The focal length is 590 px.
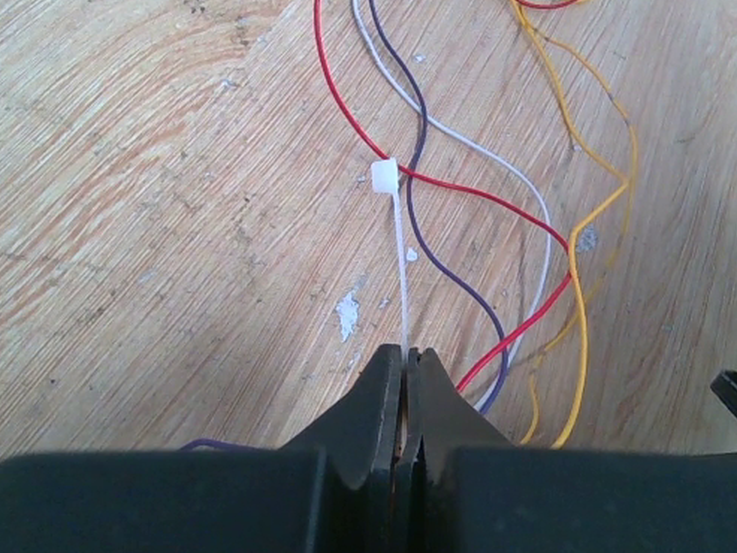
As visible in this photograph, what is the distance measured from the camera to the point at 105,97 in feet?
0.665

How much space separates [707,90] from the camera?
0.318 meters

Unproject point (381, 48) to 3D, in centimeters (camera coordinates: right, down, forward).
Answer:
(0.6, -9.6, 24.9)

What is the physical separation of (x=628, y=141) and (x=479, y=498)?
289mm

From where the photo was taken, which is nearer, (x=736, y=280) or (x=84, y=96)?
(x=84, y=96)

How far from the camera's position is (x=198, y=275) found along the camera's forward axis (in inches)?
7.57

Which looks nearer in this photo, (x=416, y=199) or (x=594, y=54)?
(x=416, y=199)

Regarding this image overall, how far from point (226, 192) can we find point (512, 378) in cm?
12.3

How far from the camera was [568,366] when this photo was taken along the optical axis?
0.226 metres

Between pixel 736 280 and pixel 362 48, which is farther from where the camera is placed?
pixel 736 280

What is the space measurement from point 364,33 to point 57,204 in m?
0.138

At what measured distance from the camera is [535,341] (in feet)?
0.739

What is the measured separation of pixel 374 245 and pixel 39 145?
11.3 centimetres

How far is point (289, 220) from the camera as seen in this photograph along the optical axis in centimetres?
20.9

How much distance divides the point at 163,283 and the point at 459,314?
0.341 ft

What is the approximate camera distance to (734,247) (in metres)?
0.282

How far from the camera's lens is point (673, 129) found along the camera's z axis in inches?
11.67

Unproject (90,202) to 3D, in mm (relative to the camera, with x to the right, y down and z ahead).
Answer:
(-87, -23, 189)

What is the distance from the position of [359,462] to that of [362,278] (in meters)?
0.138

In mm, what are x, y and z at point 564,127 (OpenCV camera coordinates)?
(91, -69, 269)

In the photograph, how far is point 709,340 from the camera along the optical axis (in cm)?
25.6

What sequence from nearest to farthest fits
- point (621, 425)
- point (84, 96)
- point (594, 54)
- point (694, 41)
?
point (84, 96) < point (621, 425) < point (594, 54) < point (694, 41)

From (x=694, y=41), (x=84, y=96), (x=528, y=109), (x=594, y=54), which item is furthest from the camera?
(x=694, y=41)
